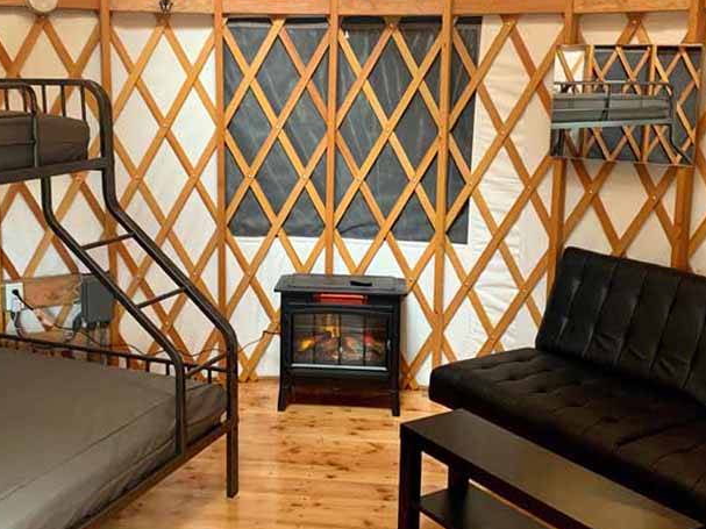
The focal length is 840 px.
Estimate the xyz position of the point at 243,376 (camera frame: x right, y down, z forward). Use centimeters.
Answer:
(-61, 62, 470)

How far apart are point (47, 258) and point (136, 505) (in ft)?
5.21

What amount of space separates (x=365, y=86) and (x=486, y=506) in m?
2.30

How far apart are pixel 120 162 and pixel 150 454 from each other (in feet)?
6.48

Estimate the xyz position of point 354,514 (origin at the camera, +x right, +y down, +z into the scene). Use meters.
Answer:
(0.00, 0.96, 3.28)

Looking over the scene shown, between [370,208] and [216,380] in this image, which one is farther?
[370,208]

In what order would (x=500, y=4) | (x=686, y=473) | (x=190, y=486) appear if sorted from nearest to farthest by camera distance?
(x=686, y=473) → (x=190, y=486) → (x=500, y=4)

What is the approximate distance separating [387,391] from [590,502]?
201 centimetres

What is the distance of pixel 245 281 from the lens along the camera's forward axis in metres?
4.58

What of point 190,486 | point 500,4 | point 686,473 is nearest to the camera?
point 686,473

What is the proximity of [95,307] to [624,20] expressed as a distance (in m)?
3.00

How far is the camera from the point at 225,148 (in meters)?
4.44

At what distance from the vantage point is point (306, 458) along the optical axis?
3752mm

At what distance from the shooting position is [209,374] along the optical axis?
11.6ft

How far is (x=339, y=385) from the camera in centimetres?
432

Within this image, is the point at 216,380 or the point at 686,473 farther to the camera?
the point at 216,380

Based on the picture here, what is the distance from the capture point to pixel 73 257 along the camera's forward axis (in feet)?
14.4

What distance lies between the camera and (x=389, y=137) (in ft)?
14.5

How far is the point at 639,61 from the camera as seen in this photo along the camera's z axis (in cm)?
386

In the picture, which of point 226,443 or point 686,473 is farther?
point 226,443

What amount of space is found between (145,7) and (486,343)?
2487 mm

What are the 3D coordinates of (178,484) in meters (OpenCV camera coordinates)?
(-0.72, 0.90, 3.48)

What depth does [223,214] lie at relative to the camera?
449cm
